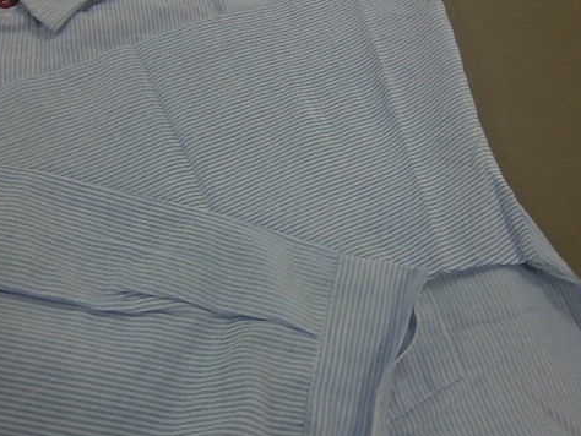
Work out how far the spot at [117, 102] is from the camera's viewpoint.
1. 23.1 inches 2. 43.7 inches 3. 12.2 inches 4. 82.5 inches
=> 3. 12.2 inches
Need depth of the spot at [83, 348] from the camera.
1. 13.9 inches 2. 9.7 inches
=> 2. 9.7 inches
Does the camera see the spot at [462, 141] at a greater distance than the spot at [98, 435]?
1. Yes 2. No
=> 1. Yes
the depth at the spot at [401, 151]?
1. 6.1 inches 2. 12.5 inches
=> 2. 12.5 inches
